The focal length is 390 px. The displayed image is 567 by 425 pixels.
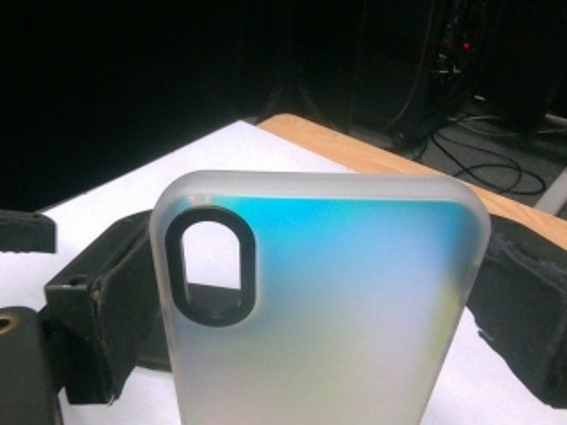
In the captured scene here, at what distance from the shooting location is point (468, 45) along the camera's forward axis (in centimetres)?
179.0

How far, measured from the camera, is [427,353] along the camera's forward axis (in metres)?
0.09

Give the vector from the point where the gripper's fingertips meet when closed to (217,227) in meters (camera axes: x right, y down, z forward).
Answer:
(-0.074, 0.007, 0.284)

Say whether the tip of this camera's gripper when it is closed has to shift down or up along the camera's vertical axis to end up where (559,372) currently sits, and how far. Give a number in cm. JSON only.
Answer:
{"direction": "down", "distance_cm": 2.0}

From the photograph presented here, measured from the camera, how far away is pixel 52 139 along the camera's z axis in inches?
37.06

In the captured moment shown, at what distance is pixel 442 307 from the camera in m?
0.08

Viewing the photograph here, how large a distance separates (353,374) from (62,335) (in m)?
0.06

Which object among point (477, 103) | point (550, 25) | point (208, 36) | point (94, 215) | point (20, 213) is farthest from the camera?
point (477, 103)

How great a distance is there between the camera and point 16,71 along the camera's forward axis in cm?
81.8

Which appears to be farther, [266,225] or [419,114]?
[419,114]

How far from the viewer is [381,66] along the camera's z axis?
4.692 feet

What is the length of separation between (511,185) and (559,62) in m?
0.44

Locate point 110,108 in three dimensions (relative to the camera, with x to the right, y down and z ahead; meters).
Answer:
(-0.479, -0.287, 1.047)

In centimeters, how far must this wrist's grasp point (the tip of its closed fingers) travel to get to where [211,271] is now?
25.3

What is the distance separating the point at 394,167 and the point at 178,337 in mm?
472

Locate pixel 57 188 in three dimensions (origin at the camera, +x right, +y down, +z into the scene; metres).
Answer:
(-0.606, -0.064, 1.007)

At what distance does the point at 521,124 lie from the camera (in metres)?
1.56

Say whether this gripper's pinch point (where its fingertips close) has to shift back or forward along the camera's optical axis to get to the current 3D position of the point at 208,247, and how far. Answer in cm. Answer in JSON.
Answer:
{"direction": "forward", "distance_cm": 26.2}

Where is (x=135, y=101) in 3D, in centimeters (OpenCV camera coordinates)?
(-43.2, -32.3, 110.7)

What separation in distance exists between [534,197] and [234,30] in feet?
4.05

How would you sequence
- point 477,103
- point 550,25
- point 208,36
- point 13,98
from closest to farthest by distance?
1. point 13,98
2. point 208,36
3. point 550,25
4. point 477,103

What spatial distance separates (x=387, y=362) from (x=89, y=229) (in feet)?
1.25

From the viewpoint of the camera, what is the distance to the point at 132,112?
1.11m

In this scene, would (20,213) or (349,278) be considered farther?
(20,213)

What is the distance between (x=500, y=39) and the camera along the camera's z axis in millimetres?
1699

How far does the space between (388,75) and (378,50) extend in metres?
0.10

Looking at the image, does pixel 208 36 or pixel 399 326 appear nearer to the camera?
pixel 399 326
